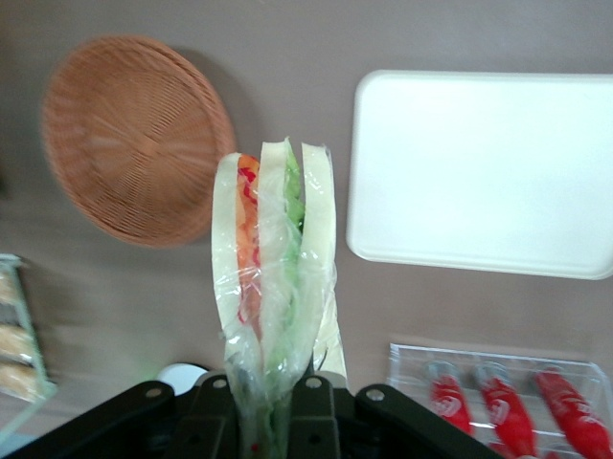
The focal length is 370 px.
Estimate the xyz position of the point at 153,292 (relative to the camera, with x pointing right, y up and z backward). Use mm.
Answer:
(-282, -105, -673)

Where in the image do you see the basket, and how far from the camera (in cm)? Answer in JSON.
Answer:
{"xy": [133, 133], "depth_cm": 56.1}

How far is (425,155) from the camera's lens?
0.51 metres

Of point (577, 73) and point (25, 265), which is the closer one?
point (577, 73)

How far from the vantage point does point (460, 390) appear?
0.57 meters

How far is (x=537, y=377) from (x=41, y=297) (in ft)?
2.97

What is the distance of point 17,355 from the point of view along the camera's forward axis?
74.5cm

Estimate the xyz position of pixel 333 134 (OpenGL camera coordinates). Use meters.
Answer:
(0.035, 0.141, -0.523)

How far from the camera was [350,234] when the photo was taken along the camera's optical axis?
56.7 centimetres

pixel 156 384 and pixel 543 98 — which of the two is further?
pixel 543 98

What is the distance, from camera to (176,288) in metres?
0.66

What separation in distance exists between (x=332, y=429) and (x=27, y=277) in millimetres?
831

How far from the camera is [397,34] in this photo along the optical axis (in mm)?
469

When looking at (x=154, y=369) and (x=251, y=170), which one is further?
(x=154, y=369)

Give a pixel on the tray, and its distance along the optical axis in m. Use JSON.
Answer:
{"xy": [485, 173], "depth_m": 0.506}

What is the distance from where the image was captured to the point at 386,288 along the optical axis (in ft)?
1.94

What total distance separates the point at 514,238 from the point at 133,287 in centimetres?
63.9

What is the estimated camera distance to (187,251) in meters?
0.63

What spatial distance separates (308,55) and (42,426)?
987 millimetres
